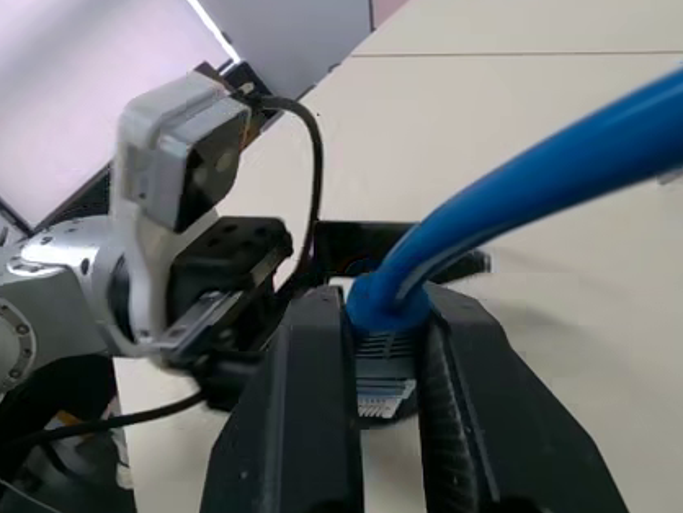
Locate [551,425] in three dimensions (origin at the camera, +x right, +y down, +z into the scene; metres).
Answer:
(0.021, 0.017, 0.067)

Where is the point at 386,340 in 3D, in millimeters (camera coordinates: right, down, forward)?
(6, 11, 85)

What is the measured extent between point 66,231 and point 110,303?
45 millimetres

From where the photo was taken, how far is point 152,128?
7.77 inches

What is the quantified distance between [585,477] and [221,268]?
175 millimetres

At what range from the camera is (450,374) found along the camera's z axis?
7.3 centimetres

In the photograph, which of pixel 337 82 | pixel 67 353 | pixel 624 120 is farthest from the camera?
pixel 337 82

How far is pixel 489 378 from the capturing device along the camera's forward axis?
72 mm

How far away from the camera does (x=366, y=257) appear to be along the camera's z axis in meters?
0.272

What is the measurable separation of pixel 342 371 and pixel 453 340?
0.048ft

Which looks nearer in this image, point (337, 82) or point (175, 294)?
point (175, 294)

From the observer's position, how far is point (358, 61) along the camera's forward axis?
2.095ft

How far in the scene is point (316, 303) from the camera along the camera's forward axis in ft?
0.289

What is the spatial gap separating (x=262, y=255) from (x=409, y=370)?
5.91 inches

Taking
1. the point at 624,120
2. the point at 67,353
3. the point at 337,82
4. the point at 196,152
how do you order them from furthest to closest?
the point at 337,82
the point at 67,353
the point at 196,152
the point at 624,120

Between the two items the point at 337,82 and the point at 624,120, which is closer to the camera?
the point at 624,120

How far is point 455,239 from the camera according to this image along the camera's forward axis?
6.4 cm

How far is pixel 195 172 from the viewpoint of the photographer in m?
0.208

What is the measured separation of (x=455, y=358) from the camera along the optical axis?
75mm

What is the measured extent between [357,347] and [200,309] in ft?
0.484

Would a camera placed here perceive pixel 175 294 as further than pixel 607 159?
Yes

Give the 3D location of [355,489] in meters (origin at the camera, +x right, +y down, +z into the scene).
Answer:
(0.001, 0.022, 0.061)
